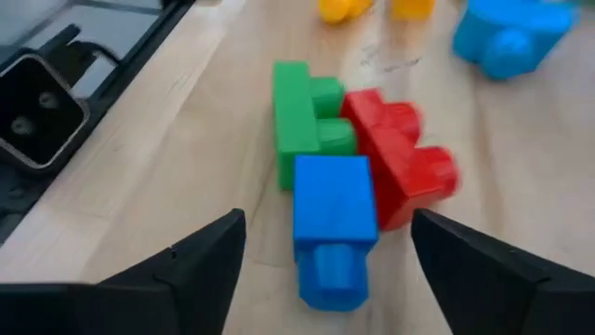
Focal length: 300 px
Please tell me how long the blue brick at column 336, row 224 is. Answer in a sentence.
It's about 6 cm long.

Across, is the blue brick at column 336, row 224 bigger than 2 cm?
yes

